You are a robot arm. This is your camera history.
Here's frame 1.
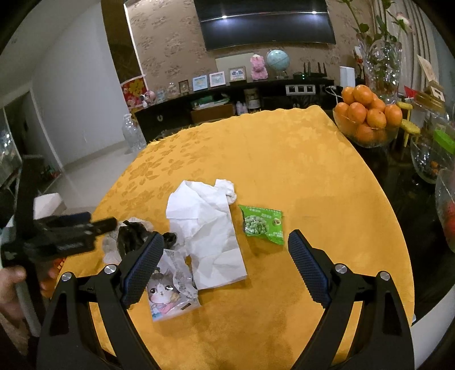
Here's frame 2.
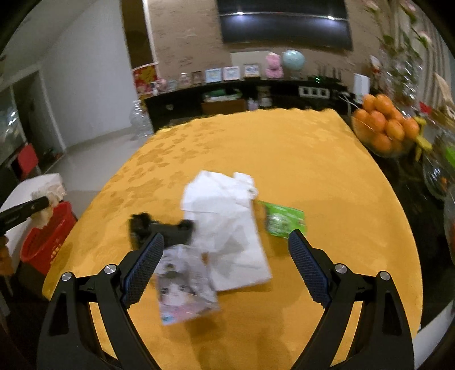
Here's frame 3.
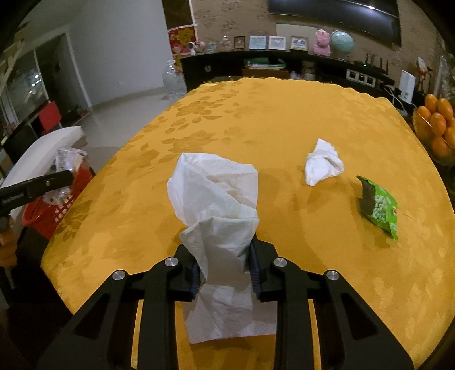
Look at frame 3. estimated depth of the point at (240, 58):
41.4 inches.
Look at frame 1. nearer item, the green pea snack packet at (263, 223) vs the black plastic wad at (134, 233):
The black plastic wad.
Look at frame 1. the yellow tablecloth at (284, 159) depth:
12.8 inches.
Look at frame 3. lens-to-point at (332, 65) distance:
32.1 inches.
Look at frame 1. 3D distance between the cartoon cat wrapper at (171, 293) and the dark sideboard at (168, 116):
57.6 inches.
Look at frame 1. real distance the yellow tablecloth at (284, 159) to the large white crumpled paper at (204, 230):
8.2 inches.
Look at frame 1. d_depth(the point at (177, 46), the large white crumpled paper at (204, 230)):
41.8 inches.
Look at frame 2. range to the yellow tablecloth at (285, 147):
13.7 inches.
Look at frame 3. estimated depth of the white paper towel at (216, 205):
3.9 inches.
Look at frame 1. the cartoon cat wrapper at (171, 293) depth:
5.5 inches.
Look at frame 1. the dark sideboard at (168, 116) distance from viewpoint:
53.0 inches.
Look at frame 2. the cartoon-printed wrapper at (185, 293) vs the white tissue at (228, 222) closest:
The cartoon-printed wrapper.
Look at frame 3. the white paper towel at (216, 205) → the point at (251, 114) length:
9.1 inches.
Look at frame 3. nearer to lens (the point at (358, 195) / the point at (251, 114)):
The point at (358, 195).
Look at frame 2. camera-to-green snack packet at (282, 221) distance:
7.2 inches.
